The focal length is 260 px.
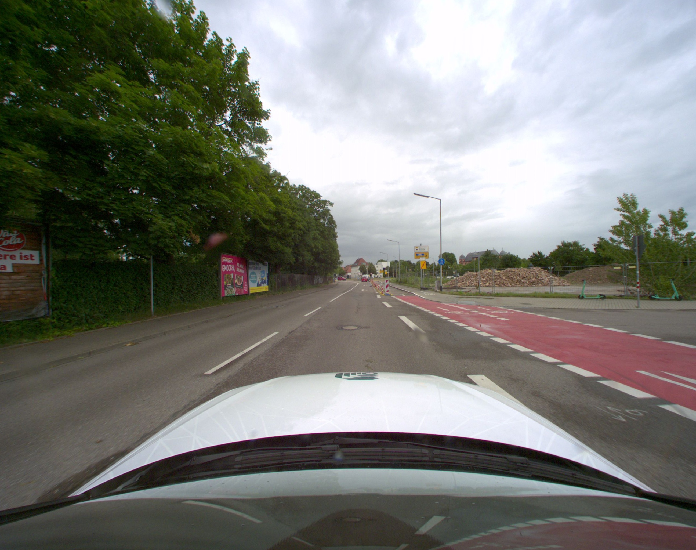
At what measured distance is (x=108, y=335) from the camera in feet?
22.9

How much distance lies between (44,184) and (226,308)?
8.35m

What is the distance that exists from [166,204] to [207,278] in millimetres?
7229

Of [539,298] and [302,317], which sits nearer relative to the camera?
[302,317]

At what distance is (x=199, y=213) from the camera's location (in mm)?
8699

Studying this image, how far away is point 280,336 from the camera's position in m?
6.44

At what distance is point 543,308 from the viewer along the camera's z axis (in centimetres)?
1163

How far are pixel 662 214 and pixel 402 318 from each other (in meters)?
19.7

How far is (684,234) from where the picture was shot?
1546cm

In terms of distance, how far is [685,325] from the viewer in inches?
279

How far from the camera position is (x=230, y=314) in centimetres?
1127

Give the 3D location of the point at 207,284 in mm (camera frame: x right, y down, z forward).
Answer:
(-7944, 613, 14261)

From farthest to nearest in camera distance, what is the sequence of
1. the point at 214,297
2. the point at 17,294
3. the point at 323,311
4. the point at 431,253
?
the point at 431,253 > the point at 214,297 > the point at 323,311 > the point at 17,294

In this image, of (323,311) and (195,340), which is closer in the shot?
(195,340)

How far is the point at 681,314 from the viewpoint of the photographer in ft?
30.0

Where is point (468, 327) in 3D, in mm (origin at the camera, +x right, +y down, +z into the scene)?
(3341, 1528, 7506)

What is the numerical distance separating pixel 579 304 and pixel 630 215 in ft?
29.3

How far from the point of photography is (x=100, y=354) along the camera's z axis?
565 centimetres

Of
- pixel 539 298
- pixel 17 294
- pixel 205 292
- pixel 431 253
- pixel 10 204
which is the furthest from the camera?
pixel 431 253

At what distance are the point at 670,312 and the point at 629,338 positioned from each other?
6.81m

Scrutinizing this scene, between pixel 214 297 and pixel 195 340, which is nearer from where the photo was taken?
pixel 195 340

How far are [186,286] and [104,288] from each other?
4.11 metres

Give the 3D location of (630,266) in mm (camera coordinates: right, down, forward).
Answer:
(16425, -428, 15426)
